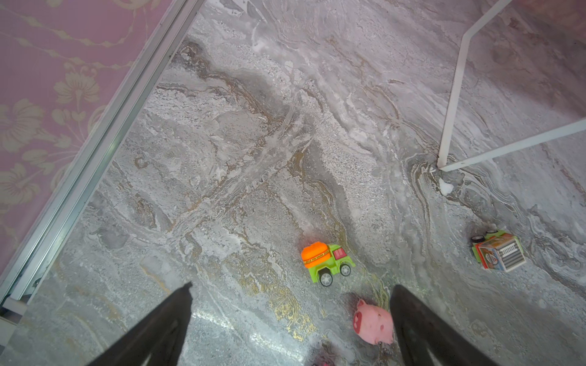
1. Depth estimate for point (402, 214), please. Use mm. Reply in plain English.
Its depth is about 255 mm.
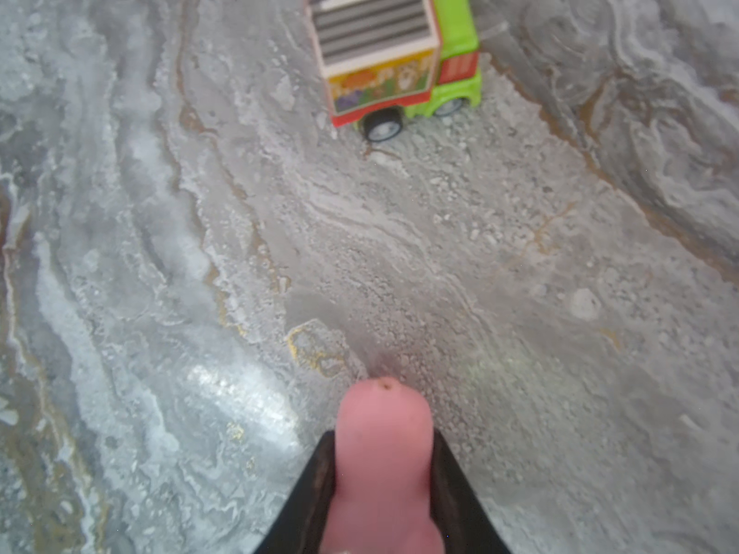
2. Depth estimate for point (160, 425), please. Use mm. Reply in plain English.
Its depth is about 112 mm.
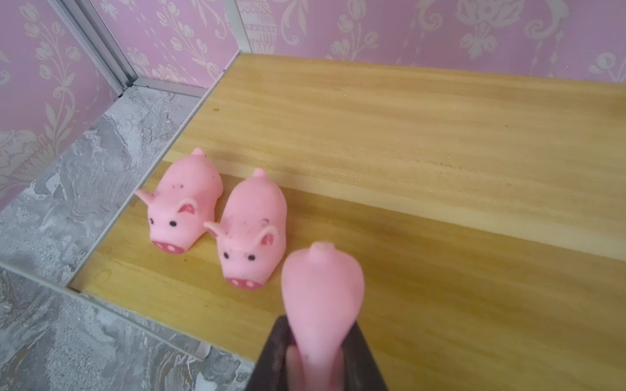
3. Depth estimate for point (508, 273), please. Use mm. Reply in plain English.
Its depth is about 133 mm.
